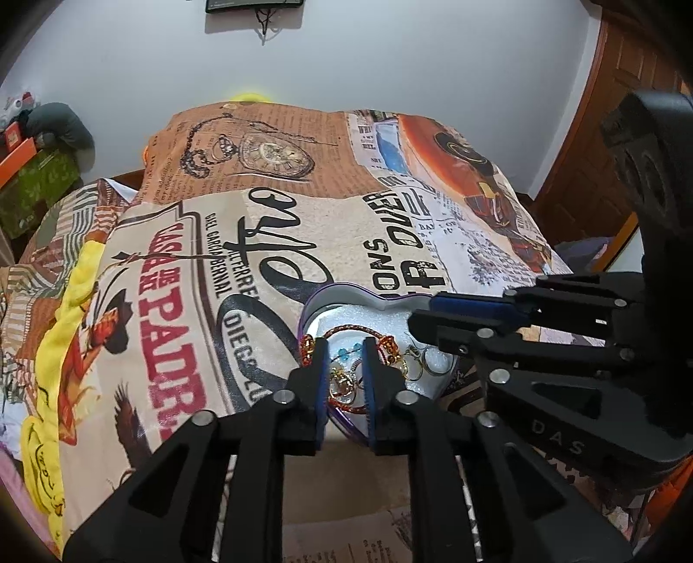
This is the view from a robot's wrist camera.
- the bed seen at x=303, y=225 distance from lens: 10 inches.
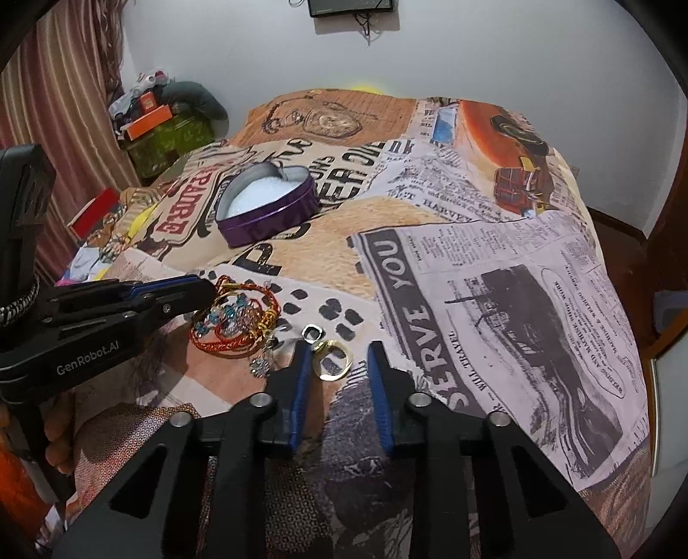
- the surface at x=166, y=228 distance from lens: 11 inches.
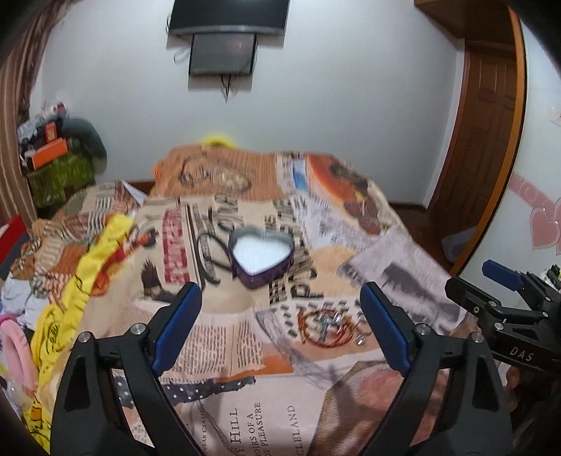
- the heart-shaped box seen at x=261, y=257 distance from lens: 12 inches.
